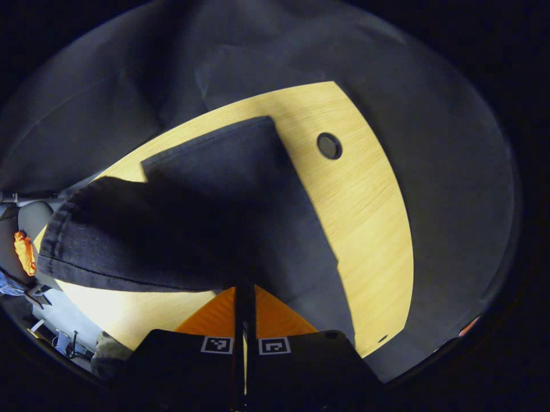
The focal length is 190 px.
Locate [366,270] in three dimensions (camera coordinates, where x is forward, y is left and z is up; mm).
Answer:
(395, -236, -178)

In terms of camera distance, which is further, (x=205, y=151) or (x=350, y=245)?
(x=350, y=245)

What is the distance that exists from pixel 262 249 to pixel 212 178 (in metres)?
0.156

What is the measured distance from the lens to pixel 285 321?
88mm

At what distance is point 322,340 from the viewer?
65mm

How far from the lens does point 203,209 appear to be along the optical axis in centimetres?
26.8

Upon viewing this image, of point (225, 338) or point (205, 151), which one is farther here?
point (205, 151)

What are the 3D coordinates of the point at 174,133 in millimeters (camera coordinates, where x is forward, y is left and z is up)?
(256, 166, 145)

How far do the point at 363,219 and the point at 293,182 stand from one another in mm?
200

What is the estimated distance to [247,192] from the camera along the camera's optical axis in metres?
0.292

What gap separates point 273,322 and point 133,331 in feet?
1.357

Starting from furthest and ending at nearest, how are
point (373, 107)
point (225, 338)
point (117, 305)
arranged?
point (373, 107)
point (117, 305)
point (225, 338)

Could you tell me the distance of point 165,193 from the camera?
248 mm

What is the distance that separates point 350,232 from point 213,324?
1.149 feet

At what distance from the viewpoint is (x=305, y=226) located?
1.073 feet

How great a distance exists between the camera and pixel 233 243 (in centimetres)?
28.3

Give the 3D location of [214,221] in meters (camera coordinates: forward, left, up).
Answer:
(0.274, 0.094, -0.028)

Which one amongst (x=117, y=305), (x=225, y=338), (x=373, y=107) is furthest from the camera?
(x=373, y=107)

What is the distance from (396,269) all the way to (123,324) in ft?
2.483

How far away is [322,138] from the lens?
344mm

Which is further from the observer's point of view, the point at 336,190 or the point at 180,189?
the point at 336,190

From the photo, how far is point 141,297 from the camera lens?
234 mm
